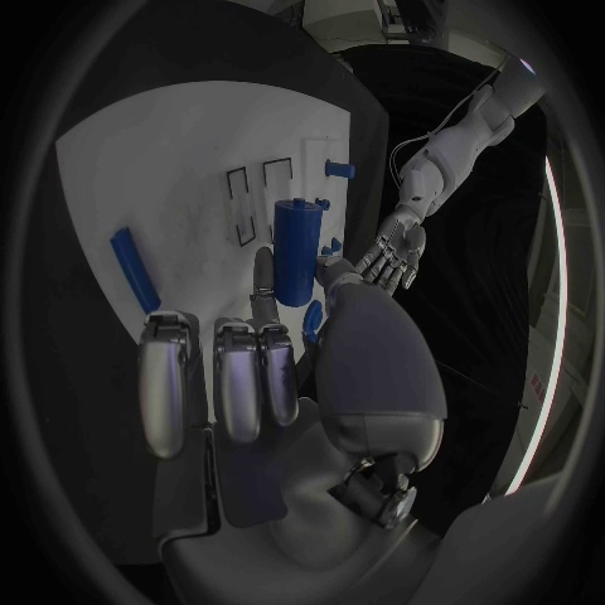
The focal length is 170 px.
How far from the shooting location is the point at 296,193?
7.87 inches

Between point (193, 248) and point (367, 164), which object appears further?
point (367, 164)

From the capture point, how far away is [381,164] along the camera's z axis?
0.462m

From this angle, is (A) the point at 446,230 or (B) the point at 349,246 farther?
(A) the point at 446,230

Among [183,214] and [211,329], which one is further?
[211,329]

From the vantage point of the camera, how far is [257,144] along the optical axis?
5.32 inches

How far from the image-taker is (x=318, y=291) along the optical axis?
0.337 meters

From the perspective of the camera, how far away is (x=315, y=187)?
220 mm

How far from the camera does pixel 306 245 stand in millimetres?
106

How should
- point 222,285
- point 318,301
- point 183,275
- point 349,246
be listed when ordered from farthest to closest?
point 349,246
point 318,301
point 222,285
point 183,275

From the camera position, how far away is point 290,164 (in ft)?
0.507

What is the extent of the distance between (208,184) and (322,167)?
0.168 m

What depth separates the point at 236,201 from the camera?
13.1cm

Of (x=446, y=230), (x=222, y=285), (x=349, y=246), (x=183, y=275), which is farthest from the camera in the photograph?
(x=446, y=230)

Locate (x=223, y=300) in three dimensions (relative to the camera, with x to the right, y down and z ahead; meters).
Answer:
(-0.075, -0.001, 0.163)

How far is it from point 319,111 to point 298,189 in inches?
4.16

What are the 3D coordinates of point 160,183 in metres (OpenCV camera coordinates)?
(-0.096, -0.067, 0.085)

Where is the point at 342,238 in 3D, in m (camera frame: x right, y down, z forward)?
(0.097, -0.109, 0.352)

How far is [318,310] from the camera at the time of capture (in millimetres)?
333

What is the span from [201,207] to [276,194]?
74mm

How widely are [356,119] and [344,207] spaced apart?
6.38 inches

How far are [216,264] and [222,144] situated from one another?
86 millimetres

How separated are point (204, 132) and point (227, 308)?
13.2 cm
